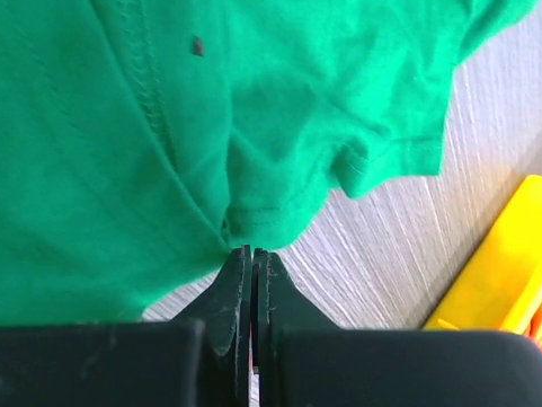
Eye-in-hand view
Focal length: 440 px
the spot at (136, 20) depth: 9.0 centimeters
the spot at (41, 315) camera depth: 11.0 centimeters
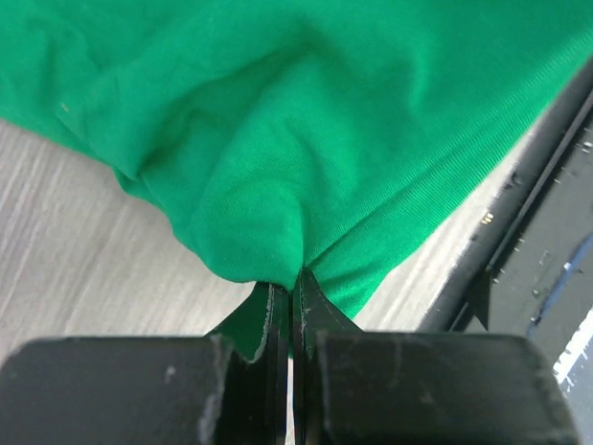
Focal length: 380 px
the spot at (41, 76) depth: 18.8 centimeters
the spot at (26, 339) camera depth: 22.1 centimeters
